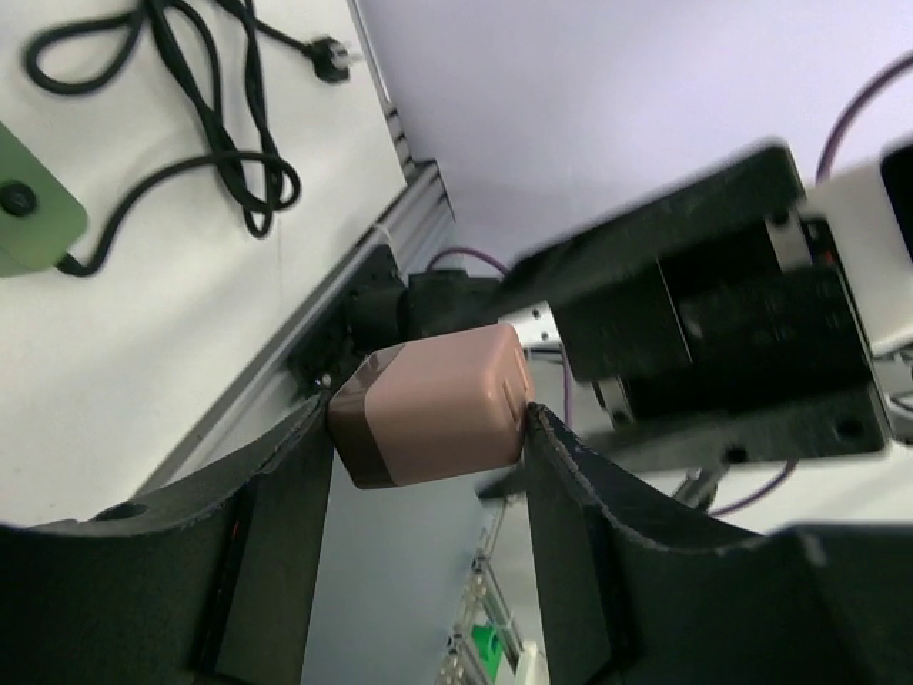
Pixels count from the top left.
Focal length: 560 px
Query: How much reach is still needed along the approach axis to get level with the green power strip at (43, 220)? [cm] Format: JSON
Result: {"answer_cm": 13.2}
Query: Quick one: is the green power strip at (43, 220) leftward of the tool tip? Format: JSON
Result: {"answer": true}
